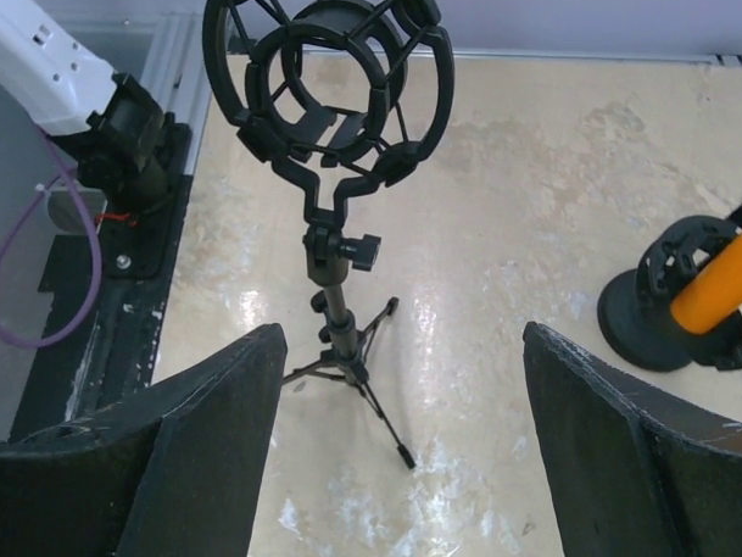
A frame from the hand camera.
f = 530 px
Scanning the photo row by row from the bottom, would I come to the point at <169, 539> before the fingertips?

yes

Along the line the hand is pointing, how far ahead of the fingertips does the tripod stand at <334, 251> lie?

8.9cm

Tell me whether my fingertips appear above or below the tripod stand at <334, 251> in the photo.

below

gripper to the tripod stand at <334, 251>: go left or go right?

left

